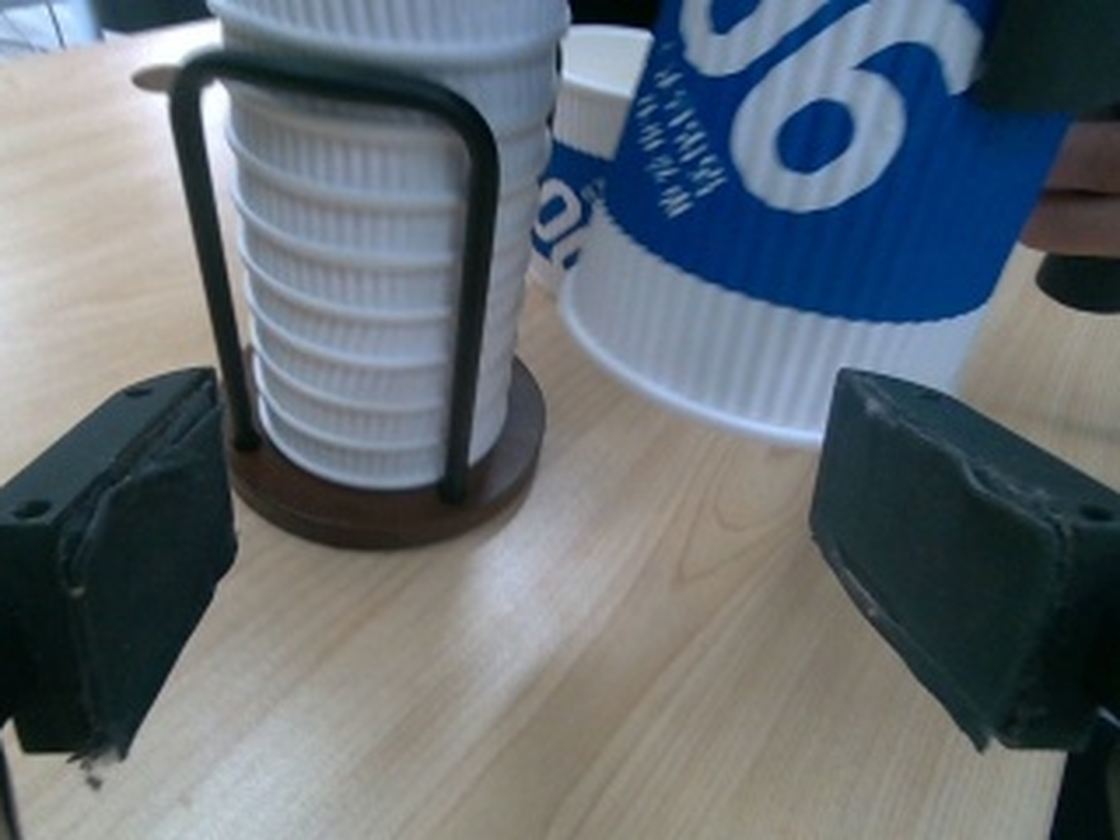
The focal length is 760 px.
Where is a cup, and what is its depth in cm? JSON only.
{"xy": [813, 211], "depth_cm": 10.9}
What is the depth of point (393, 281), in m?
0.17
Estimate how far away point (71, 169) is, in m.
0.36
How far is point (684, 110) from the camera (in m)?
0.11
